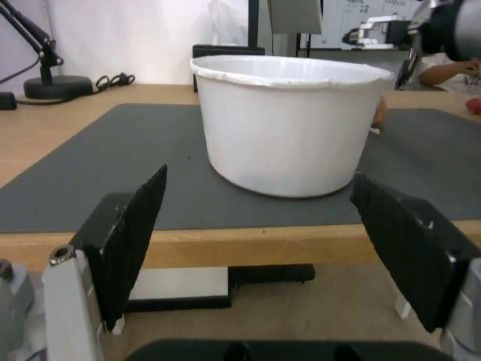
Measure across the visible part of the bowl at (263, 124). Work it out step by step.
Physical size ≈ 18.2 cm
Edge pixels: (203, 120), (368, 133)
Size in the image = √((368 - 203)² + (133 - 120)²) = 166 px
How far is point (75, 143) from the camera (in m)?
0.364
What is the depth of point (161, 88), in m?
0.735
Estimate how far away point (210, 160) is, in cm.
30.3
